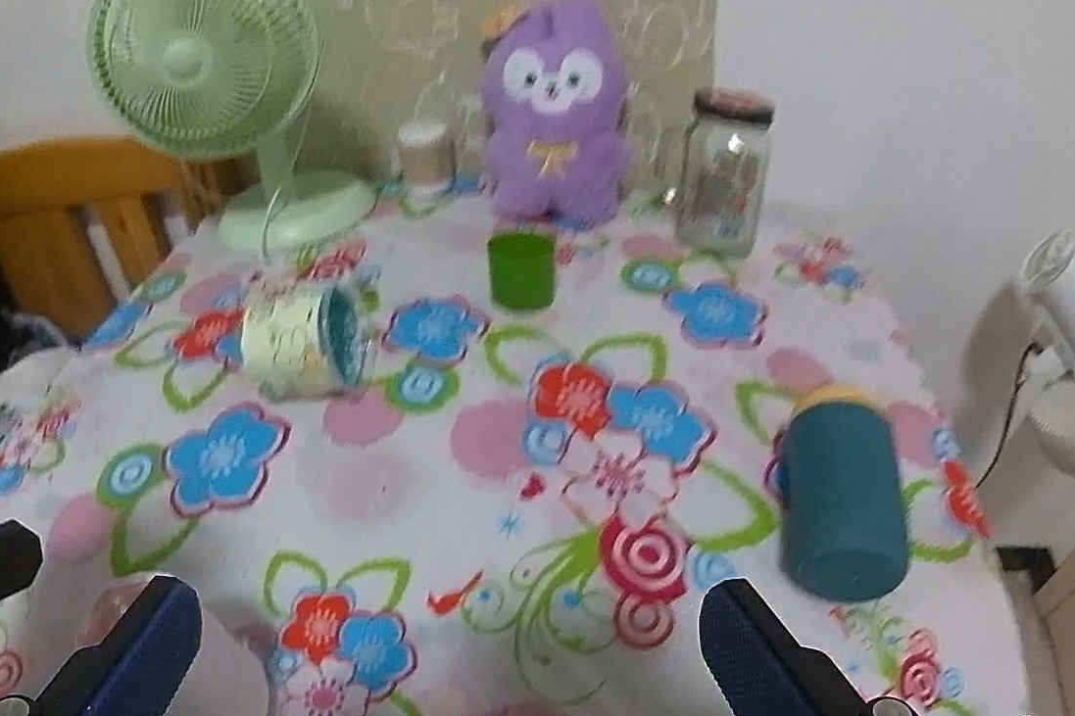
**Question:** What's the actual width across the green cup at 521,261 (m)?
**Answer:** Best guess: 0.048 meters.

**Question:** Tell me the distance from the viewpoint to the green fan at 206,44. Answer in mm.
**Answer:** The depth is 384 millimeters.

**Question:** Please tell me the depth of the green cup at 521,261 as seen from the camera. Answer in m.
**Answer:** Roughly 0.419 meters.

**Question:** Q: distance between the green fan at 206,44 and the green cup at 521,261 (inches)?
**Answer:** Straight line: 12.0 inches.

